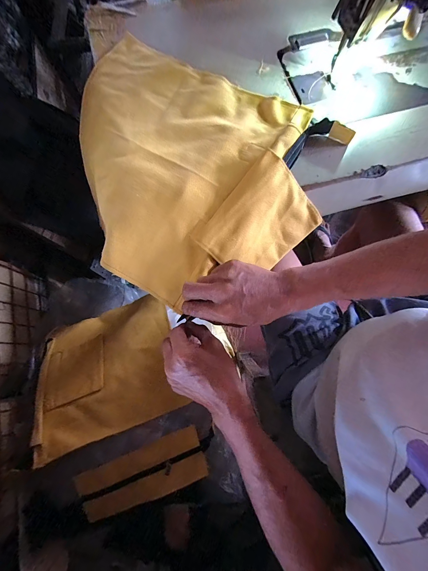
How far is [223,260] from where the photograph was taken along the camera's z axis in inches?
14.02

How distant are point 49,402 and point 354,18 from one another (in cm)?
90.6

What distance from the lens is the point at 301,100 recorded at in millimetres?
427

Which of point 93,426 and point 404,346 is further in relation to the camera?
point 93,426

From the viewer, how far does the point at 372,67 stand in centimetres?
44.5

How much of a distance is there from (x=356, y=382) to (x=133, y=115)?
495mm

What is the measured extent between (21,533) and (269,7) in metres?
1.22

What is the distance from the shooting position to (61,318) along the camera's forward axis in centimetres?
91.9

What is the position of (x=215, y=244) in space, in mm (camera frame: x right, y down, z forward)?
(3, -56, 353)

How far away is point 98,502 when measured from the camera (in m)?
0.57

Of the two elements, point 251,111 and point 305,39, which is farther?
point 305,39

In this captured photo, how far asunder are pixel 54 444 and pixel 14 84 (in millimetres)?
1403

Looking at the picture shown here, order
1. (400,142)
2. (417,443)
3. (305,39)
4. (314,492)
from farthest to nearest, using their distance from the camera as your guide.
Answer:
1. (305,39)
2. (400,142)
3. (314,492)
4. (417,443)

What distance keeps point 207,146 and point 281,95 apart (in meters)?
0.17

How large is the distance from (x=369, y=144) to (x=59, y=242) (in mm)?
758

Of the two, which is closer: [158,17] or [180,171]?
[180,171]

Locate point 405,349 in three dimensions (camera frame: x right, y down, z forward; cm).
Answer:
(22.0, 7.4, 29.6)

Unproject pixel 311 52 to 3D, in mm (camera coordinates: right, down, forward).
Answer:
(169, -406, 448)

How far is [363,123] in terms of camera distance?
16.14 inches

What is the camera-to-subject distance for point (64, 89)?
4.471 ft

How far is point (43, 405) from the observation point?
609 millimetres

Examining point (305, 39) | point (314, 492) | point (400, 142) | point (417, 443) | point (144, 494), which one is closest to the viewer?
point (417, 443)

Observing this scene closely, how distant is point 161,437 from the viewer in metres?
0.60
